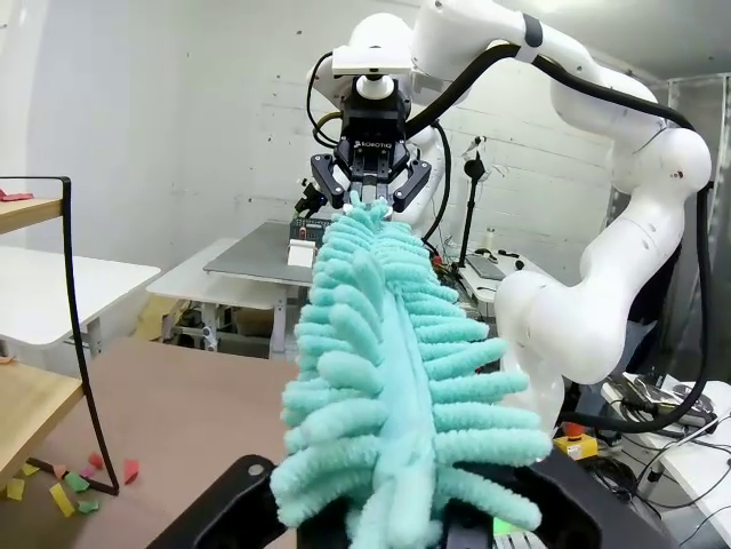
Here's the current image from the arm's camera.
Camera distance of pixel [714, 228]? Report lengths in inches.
about 81.9 in

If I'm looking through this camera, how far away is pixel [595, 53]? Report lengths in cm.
about 290.9 cm

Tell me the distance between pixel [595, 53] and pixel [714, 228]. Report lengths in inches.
about 74.7 in

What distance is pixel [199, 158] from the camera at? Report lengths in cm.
about 300.0 cm

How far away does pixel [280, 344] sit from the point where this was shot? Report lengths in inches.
about 70.8 in

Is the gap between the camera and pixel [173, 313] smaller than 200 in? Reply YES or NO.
YES

